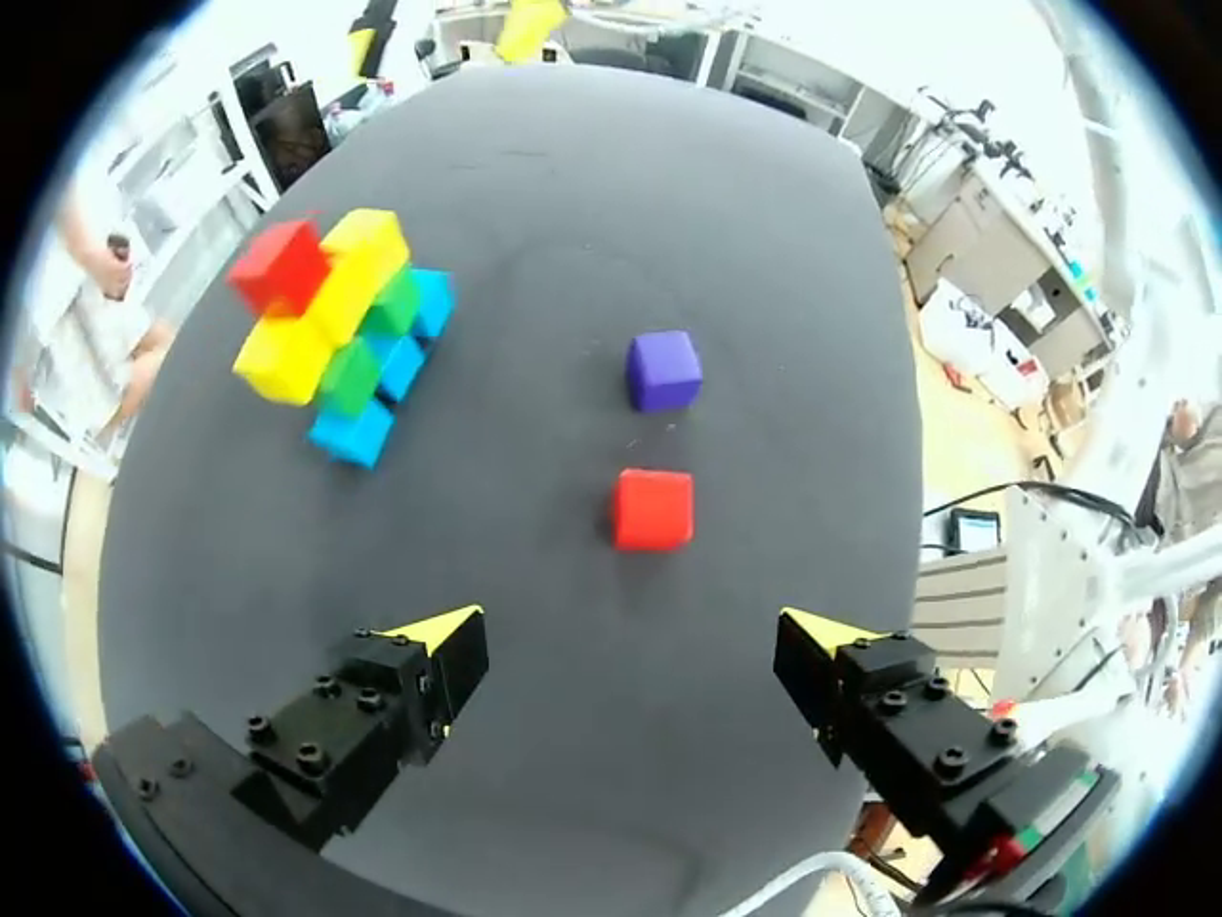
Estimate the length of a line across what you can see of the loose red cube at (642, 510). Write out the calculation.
Actual size ≈ 3.5 cm
Edge pixels: (613, 510), (694, 510)
Apparent size = 694 - 613 = 81 px
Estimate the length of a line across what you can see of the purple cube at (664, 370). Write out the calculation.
Actual size ≈ 4.2 cm
Edge pixels: (664, 331), (664, 411)
Apparent size = 411 - 331 = 80 px
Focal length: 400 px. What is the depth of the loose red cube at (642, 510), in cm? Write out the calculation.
Distance from the camera = focal length · actual size / apparent size = 400 · 3.5 / 81 = 17.3 cm
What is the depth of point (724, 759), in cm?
16.3
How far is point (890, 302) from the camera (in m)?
0.288
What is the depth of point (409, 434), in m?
0.195
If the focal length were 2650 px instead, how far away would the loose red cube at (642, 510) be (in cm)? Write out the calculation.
Distance from the camera = focal length · actual size / apparent size = 2650 · 3.5 / 81 = 114.5 cm
